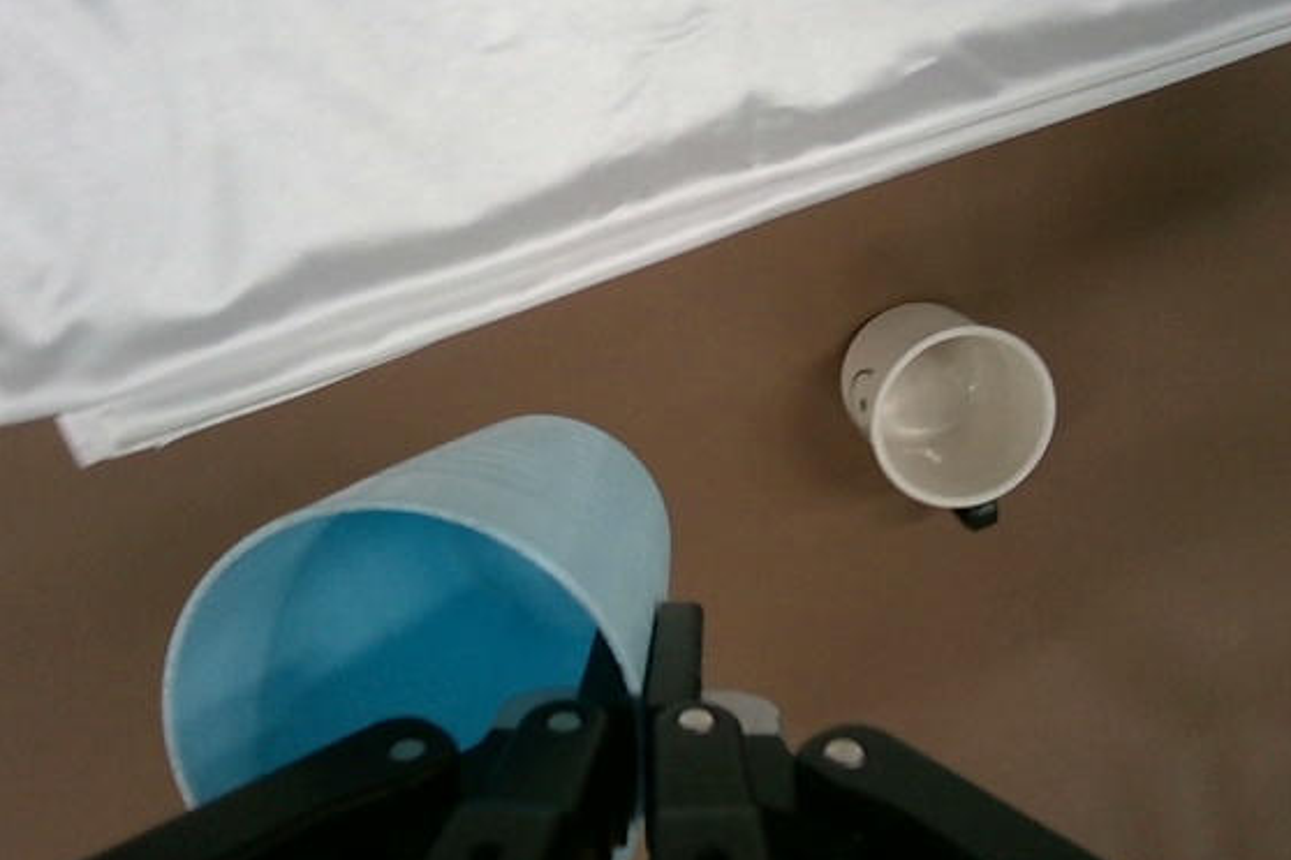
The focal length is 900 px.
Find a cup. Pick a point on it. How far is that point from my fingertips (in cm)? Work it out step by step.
Where the fingertips would meet: at (652, 679), depth: about 16.4 cm
Cup: at (949, 398), depth: about 51.4 cm
Forward = object depth - fingertip depth = 51.4 - 16.4 = 35.0 cm
Right of the fingertips: about 14.9 cm
Down from the fingertips: about -2.9 cm
Distance = sqrt(forward^2 + right^2 + down^2) = sqrt(35.0^2 + 14.9^2 + (-2.9)^2) = 38.1 cm
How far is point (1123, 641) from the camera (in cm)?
58.6
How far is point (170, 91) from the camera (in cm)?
45.2
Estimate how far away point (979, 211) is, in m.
0.508
